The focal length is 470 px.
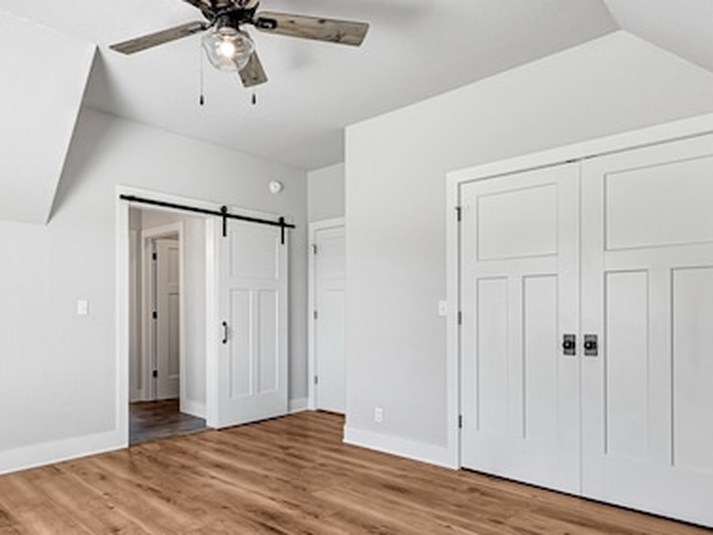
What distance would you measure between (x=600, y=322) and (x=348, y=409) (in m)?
2.07

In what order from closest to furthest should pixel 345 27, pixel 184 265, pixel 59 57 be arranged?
pixel 345 27
pixel 59 57
pixel 184 265

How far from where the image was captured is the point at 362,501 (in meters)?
2.77

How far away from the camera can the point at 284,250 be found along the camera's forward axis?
525cm

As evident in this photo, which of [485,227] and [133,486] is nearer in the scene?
[133,486]

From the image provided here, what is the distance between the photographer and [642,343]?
114 inches

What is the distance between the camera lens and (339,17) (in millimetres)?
2778

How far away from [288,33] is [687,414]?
285 centimetres

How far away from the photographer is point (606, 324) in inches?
119

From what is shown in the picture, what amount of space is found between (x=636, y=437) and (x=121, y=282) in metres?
3.81

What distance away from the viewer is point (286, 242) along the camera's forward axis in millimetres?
5288

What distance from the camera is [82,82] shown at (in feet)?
9.70

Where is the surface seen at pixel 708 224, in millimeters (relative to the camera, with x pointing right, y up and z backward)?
(1803, 204, -2770)

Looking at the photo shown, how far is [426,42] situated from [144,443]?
375 cm

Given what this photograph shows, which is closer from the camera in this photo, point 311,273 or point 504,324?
point 504,324

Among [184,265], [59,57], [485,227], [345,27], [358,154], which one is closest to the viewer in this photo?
[345,27]

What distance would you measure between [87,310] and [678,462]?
409 centimetres

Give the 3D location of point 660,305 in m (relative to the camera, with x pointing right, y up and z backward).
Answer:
(1.65, -0.23, -2.86)

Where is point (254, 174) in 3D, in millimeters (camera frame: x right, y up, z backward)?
(-1118, 956, -5010)

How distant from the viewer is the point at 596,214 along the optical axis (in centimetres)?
309

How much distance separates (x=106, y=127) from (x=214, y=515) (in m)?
3.14

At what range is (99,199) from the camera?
3739 millimetres

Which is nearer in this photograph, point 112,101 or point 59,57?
point 59,57
